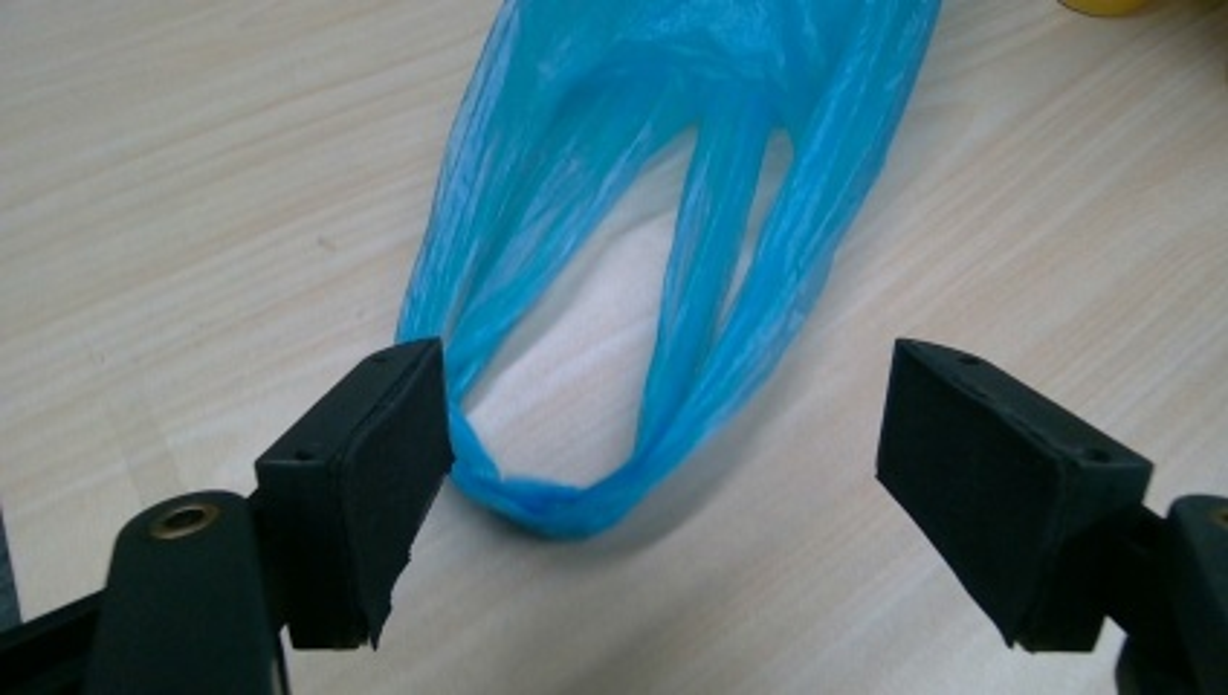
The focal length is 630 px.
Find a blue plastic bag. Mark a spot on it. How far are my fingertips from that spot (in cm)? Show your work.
Where the fingertips would meet: pixel (666, 389), depth ≈ 11.4 cm
Blue plastic bag: pixel (606, 73), depth ≈ 20.9 cm
Ahead = object depth - fingertip depth = 20.9 - 11.4 = 9.5 cm
Right of the fingertips ≈ -1.2 cm
Down from the fingertips ≈ -9.9 cm
Distance = √(ahead² + right² + down²) = √(9.5² + (-1.2)² + (-9.9)²) = 13.8 cm
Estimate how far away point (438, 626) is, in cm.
13.3
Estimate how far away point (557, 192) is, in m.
0.191
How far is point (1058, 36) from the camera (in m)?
0.238
